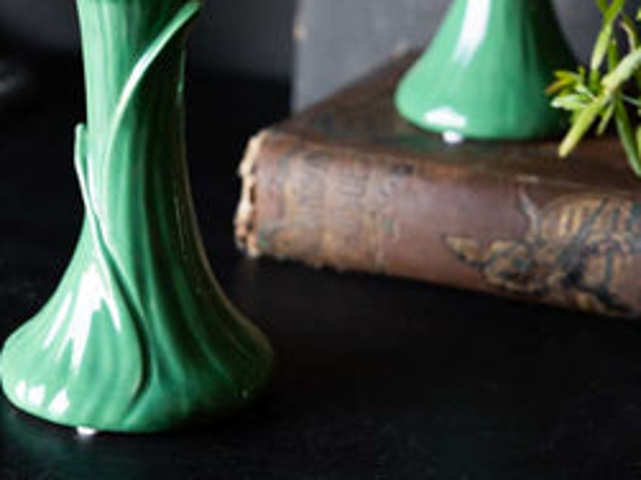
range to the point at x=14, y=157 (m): 1.08
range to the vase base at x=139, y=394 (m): 0.80
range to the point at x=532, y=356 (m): 0.87
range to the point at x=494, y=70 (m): 0.94
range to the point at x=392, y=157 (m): 0.91
